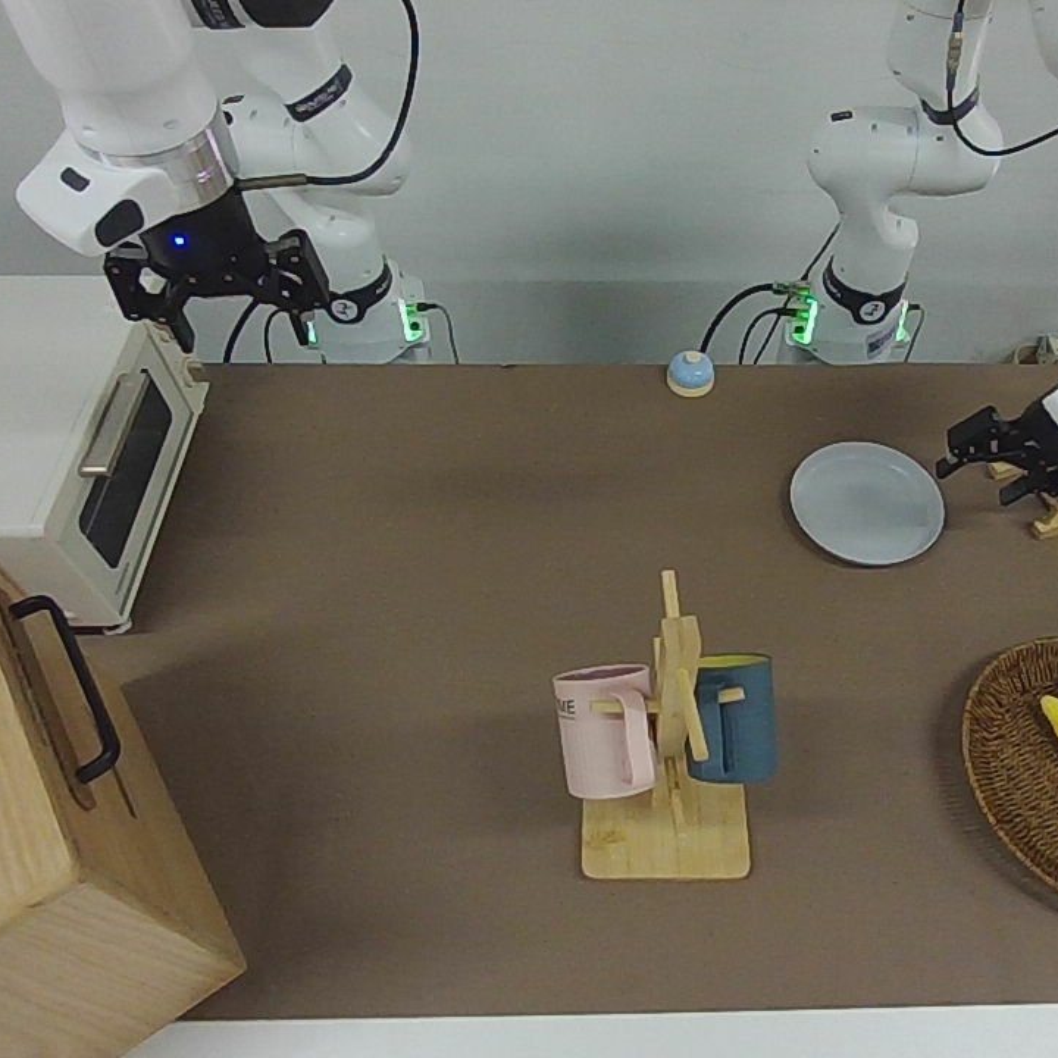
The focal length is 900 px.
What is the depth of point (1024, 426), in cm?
91.5
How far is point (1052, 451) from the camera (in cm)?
90.1
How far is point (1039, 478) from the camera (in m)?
0.969
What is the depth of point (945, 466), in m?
0.984
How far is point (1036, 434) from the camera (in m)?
0.903
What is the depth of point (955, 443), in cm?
94.8
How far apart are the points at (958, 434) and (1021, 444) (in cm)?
6.3
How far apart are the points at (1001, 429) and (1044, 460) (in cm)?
6.0
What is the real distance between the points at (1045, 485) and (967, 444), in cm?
12.6
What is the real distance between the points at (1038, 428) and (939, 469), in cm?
11.7
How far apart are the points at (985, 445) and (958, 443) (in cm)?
3.4
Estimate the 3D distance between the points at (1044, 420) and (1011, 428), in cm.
4.0
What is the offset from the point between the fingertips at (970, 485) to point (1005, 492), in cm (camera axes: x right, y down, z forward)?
4.3, 0.8, 0.6
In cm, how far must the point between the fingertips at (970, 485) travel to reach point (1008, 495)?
4.5
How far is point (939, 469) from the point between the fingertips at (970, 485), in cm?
5.6
